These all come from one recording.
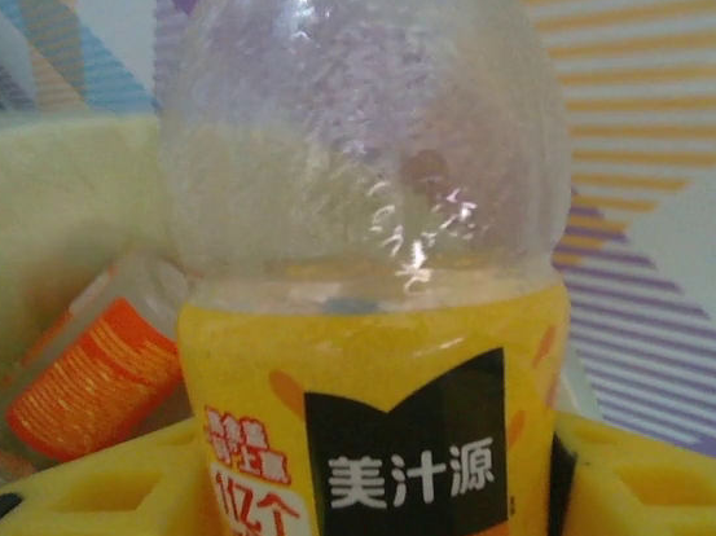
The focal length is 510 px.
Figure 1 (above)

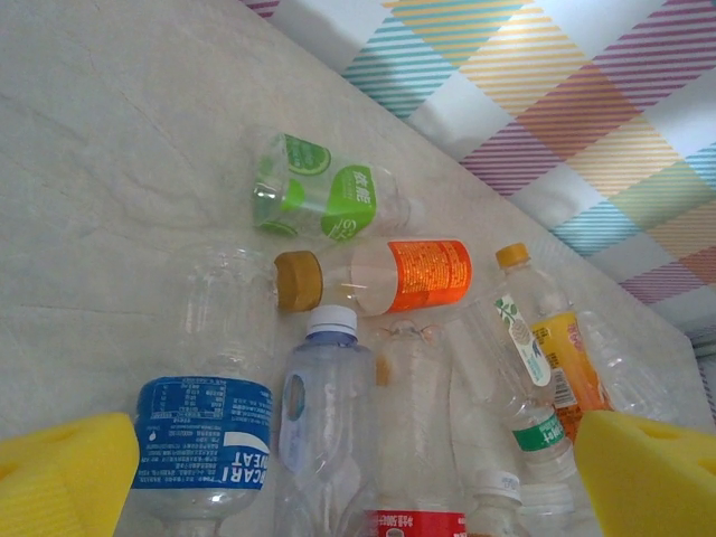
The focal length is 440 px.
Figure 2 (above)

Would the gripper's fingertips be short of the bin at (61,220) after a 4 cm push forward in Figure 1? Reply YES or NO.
YES
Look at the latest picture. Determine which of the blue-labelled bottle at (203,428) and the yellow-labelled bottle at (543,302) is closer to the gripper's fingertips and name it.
blue-labelled bottle
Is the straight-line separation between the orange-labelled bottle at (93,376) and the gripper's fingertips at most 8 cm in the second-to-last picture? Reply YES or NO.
NO
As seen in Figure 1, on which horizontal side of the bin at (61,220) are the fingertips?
right
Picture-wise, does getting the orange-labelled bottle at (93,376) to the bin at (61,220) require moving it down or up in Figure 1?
up
